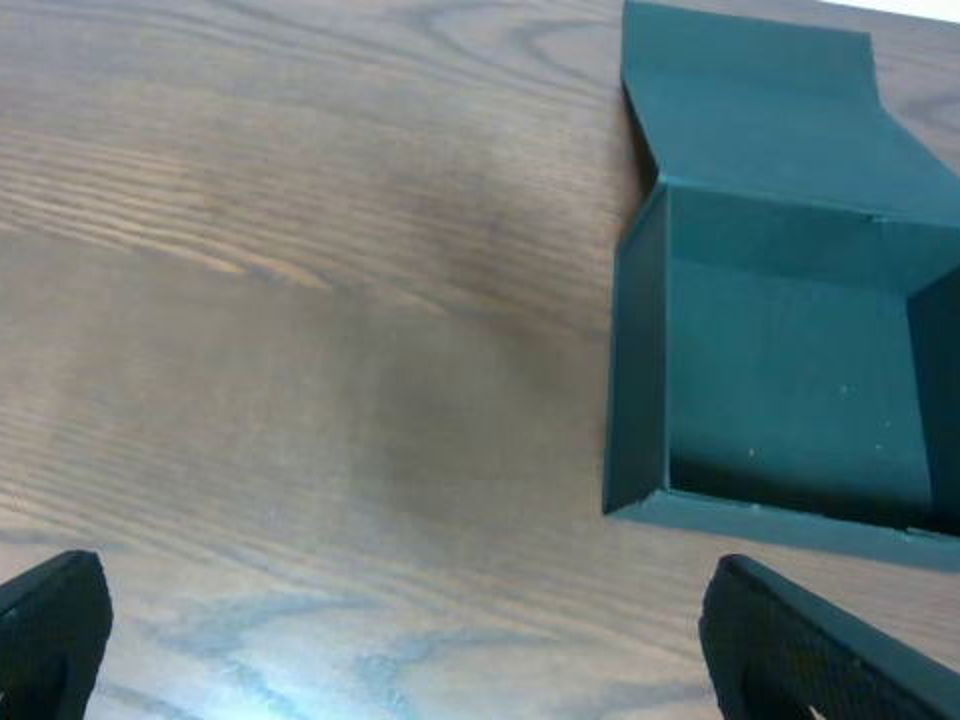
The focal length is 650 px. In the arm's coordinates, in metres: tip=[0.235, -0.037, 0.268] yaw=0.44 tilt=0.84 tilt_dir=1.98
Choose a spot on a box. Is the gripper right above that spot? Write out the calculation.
Box: at (821, 381)
Where the gripper would land: (375, 615)
Offset right in the picture ≈ 0.282 m
Offset up in the picture ≈ 0.143 m
Picture right, in the arm's axes = (cos(yaw), sin(yaw)) = (cos(0.44), sin(0.44)) = (0.905, 0.426)
Picture up, in the arm's axes = (-sin(yaw), cos(yaw)) = (-0.426, 0.905)
Move = offset right × picture right + offset up × picture up = 0.282 × (0.905, 0.426) + 0.143 × (-0.426, 0.905) = (0.194, 0.250) m
New position = tip + move = (0.235, -0.037) + (0.194, 0.250) = (0.429, 0.213) m
Length of the move = √(0.194² + 0.250²) = 0.316 m
Lined up (within 0.02 m)? 0.316 ≥ 0.02, so no
